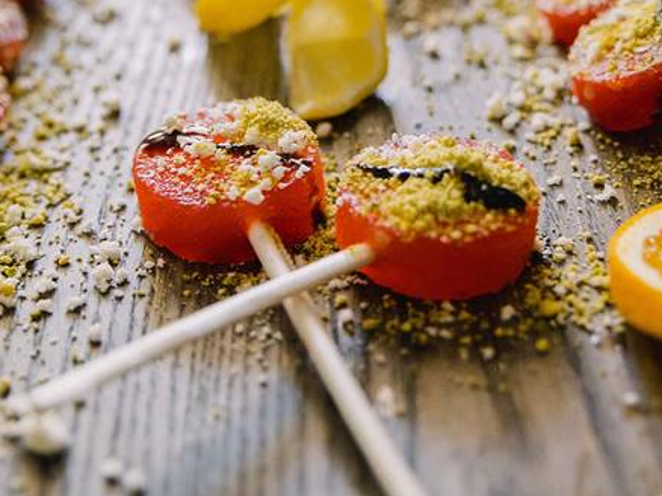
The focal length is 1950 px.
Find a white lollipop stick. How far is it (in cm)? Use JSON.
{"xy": [198, 327], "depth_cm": 37.3}
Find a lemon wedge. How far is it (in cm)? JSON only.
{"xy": [310, 31], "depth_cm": 47.3}
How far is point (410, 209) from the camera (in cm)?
38.9
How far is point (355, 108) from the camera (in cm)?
46.4
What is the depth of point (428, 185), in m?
0.394
